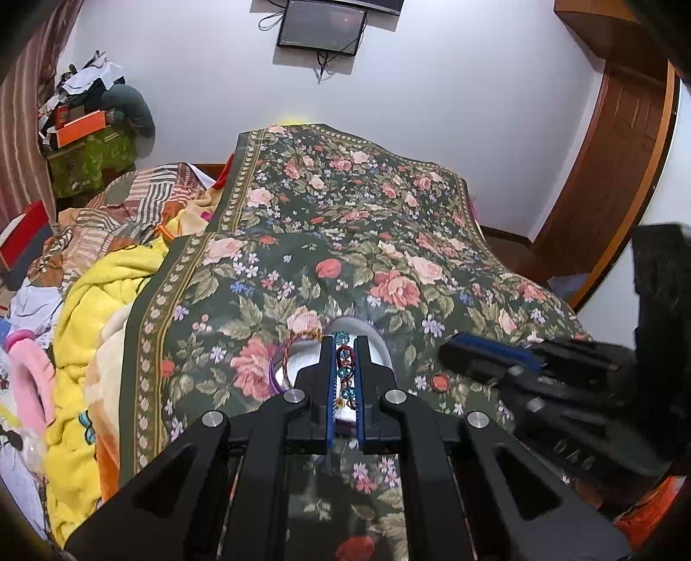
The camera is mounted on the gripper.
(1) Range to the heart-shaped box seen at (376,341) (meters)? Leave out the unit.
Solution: 0.22
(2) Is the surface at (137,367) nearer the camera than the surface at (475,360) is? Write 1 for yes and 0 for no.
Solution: 0
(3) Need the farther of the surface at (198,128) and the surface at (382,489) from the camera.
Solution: surface at (198,128)
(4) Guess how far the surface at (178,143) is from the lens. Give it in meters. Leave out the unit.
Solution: 1.17
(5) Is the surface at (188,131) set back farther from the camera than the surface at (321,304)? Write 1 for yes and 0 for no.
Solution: 1
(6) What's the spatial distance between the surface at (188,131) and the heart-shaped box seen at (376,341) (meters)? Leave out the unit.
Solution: 1.57
